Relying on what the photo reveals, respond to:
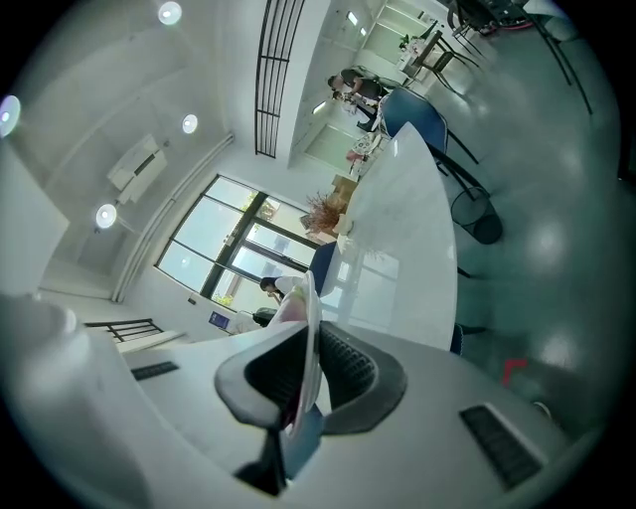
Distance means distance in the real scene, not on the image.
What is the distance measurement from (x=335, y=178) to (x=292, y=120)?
2.28 metres

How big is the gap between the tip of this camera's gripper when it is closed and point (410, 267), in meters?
0.27

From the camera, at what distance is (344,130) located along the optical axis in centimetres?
603.1

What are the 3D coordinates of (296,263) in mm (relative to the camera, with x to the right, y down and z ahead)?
(-607, 364, 4170)

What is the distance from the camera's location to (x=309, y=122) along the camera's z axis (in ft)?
13.37

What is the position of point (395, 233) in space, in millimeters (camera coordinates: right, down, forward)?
(212, -49, 390)

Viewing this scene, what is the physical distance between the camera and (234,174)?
4.12 meters

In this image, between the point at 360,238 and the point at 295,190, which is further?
the point at 295,190

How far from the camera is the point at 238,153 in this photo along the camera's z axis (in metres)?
4.34

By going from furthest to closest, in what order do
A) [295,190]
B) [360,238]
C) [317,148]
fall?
[317,148] → [295,190] → [360,238]

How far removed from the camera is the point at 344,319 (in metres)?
0.46

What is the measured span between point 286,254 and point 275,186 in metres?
2.11

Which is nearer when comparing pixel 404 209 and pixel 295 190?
pixel 404 209

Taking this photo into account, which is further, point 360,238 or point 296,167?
point 296,167

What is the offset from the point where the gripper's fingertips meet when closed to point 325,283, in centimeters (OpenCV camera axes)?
(4.5, 12.4, 69.3)

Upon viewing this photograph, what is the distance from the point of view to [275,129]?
3585 millimetres

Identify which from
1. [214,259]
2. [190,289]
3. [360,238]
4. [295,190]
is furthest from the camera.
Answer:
[295,190]

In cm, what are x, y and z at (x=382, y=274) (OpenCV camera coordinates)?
(16.6, 6.3, 37.4)

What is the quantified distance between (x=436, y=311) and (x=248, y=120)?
5.56 meters

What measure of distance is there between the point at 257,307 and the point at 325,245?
3.41 metres

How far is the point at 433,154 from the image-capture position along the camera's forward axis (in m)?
0.57

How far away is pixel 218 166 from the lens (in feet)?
13.32

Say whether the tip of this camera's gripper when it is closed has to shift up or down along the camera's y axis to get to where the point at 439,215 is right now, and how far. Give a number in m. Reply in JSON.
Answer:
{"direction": "up", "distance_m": 0.125}

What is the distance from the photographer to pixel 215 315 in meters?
2.95

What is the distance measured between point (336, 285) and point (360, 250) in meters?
0.19

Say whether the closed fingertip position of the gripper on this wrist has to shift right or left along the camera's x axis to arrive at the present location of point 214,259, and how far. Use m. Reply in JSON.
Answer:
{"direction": "left", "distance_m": 2.774}

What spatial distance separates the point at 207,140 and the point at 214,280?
4.57 meters
